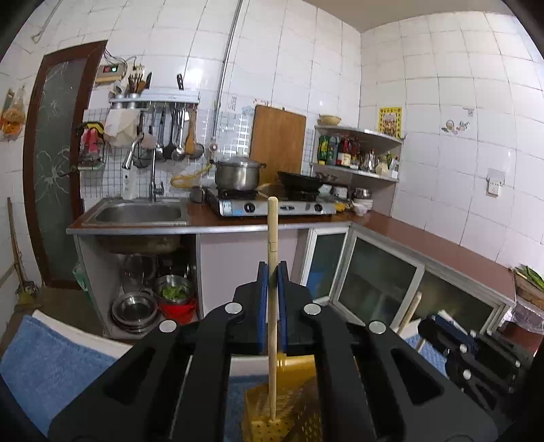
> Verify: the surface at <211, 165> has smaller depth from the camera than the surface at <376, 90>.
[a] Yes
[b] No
a
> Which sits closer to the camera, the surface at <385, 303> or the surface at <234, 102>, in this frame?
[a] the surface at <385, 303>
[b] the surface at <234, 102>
a
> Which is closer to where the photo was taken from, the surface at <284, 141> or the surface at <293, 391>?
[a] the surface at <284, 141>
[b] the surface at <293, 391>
b
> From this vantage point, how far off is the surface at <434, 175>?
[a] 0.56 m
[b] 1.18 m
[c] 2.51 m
b
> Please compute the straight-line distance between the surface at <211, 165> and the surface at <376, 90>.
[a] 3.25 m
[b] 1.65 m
b
